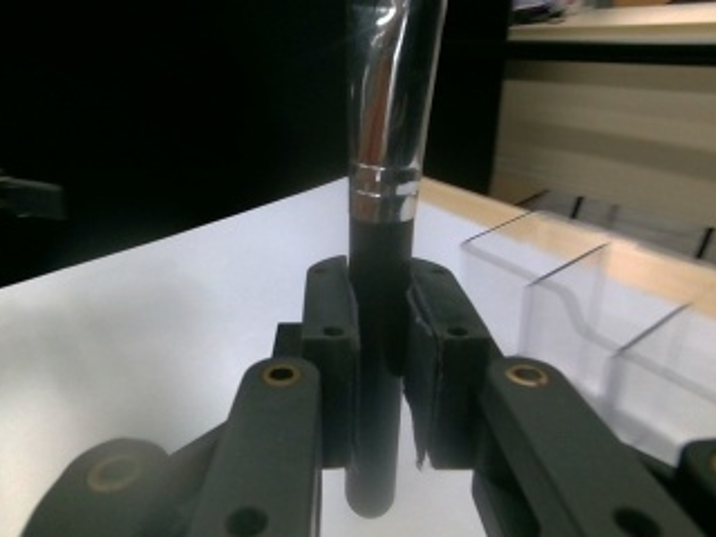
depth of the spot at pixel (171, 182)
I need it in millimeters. I'd say 821 mm.
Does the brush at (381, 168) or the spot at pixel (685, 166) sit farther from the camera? I'd go with the spot at pixel (685, 166).
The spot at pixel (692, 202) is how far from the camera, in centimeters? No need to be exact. Depth: 132 cm.
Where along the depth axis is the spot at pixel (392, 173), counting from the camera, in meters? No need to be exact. It's roughly 0.08 m from the lens.
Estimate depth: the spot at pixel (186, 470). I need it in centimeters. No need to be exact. It's about 6 cm away.
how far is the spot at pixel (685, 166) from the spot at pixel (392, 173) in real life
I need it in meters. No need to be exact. Approximately 1.50 m.
